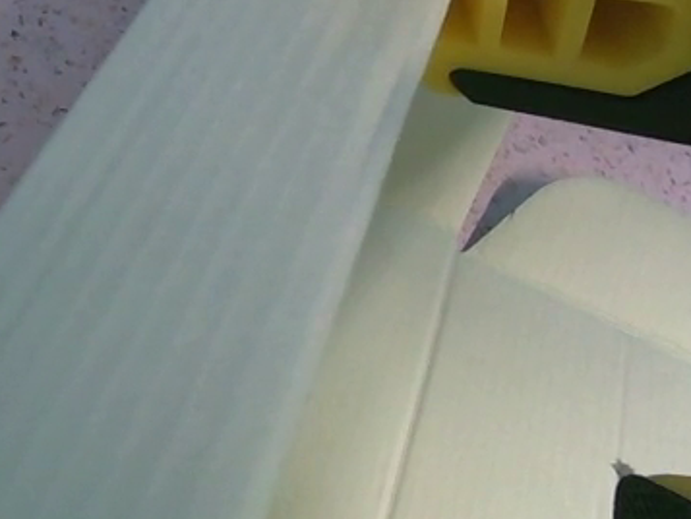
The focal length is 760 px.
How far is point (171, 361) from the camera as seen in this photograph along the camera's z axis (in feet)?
0.194

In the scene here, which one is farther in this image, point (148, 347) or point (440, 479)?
point (440, 479)

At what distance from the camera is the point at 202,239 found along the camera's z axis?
6.7cm

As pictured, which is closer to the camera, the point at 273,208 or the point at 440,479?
the point at 273,208

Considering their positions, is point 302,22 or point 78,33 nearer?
point 302,22

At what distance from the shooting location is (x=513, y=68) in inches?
4.35

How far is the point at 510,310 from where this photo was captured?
0.213m

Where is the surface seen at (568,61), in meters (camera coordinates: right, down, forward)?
(0.030, -0.027, 0.107)

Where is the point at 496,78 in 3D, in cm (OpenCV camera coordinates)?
(2.2, -2.6, 11.2)

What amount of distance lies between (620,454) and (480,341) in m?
0.046

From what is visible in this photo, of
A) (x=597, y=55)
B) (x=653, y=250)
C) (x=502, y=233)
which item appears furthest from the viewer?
(x=653, y=250)

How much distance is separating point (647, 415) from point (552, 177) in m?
0.076

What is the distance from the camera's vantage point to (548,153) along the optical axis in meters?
0.249

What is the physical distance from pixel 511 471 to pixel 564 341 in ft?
0.142

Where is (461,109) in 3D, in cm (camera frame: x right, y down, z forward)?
(3.6, -4.7, 24.2)

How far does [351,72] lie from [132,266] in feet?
0.107

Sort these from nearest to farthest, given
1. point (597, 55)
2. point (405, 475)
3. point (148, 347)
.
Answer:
point (148, 347) → point (597, 55) → point (405, 475)

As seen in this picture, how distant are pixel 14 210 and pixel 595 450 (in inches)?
6.81

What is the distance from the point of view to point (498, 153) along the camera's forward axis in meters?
0.240

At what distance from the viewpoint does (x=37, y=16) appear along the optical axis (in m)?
0.194

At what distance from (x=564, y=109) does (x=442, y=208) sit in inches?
4.23

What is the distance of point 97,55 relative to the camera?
0.642 ft

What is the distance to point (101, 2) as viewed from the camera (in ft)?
0.670
